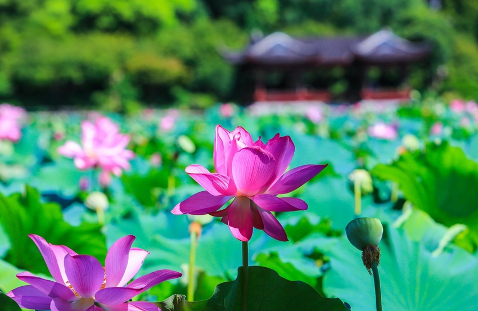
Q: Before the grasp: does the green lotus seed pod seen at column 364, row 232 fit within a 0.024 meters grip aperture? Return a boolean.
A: False
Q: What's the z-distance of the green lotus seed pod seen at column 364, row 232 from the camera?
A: 119.1 centimeters
